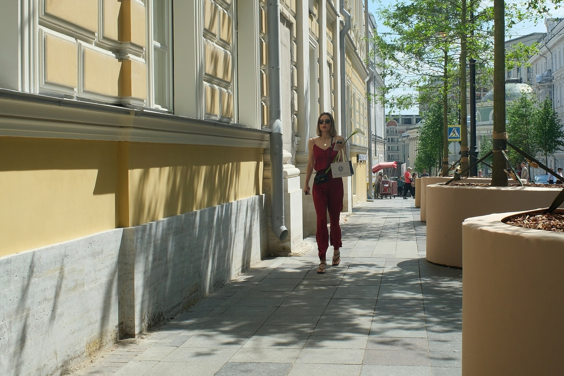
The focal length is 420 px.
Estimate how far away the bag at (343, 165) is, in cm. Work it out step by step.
Endpoints: (340, 151), (340, 177)
Physical size ≈ 27.0 cm
Apparent size = 177 − 151 = 26 px
Depth = focal length × physical size ÷ apparent size = 420 × 27.0 ÷ 26 = 436.2 cm
